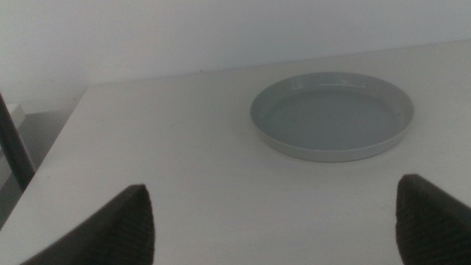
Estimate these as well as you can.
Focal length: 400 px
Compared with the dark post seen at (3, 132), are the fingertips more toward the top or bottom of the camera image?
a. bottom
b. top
a. bottom
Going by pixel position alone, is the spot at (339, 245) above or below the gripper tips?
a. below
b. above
a. below
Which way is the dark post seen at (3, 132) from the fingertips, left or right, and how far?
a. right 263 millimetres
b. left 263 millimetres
b. left 263 millimetres
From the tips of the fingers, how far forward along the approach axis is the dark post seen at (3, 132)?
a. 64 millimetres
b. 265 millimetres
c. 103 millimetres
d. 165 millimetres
b. 265 millimetres
